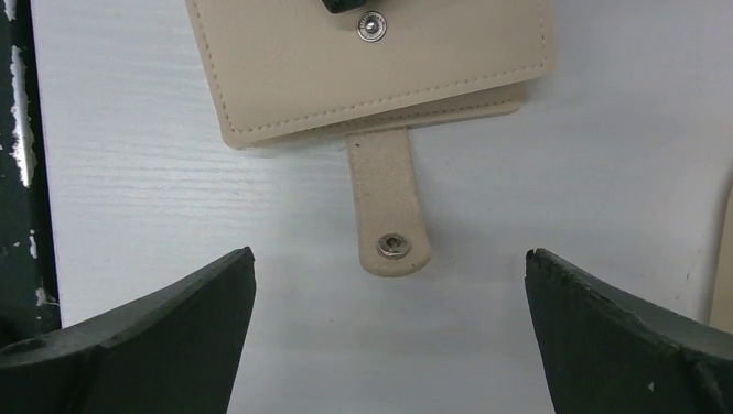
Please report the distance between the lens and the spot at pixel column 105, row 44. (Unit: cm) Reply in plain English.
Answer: In camera coordinates, the spot at pixel column 105, row 44 has a depth of 16.4 cm.
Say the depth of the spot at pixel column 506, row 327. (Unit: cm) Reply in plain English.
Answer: In this image, the depth of the spot at pixel column 506, row 327 is roughly 17.8 cm.
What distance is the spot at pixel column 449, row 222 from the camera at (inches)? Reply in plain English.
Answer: The camera is separated from the spot at pixel column 449, row 222 by 6.7 in.
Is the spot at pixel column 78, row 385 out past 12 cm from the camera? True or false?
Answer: false
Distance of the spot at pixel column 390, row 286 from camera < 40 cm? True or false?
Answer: true
